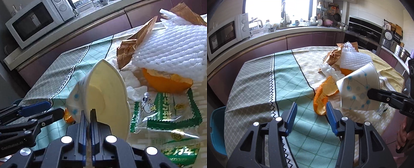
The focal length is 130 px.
The Euclidean distance from the point at (163,138) to the crushed white paper cup located at (107,96) measures 3.1 in.
Subtracting the depth of the crushed white paper cup located at (107,96) from that of the point at (124,47) gives 2.1 in.
Seen from the camera, of the point at (158,154) and the point at (144,36) the further one is the point at (144,36).
The distance between the camera and the point at (143,20) comes out to 26.9 in.
